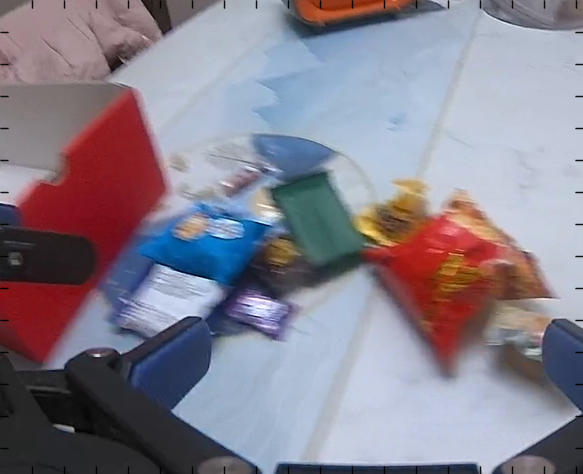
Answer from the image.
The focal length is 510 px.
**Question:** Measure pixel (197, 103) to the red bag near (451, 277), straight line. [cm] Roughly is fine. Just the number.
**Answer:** 41

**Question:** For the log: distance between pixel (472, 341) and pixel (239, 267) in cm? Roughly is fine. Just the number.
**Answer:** 16

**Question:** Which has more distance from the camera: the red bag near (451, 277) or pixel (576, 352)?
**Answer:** red bag near (451, 277)

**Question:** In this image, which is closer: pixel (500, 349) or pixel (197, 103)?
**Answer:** pixel (500, 349)

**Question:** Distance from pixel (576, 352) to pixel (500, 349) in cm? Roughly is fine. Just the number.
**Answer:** 21

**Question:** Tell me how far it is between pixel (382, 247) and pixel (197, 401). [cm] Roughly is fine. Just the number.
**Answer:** 16

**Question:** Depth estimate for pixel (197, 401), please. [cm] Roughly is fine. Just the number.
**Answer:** 31

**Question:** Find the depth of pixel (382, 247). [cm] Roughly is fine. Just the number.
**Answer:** 34

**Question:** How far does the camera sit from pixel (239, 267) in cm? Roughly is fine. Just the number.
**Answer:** 35

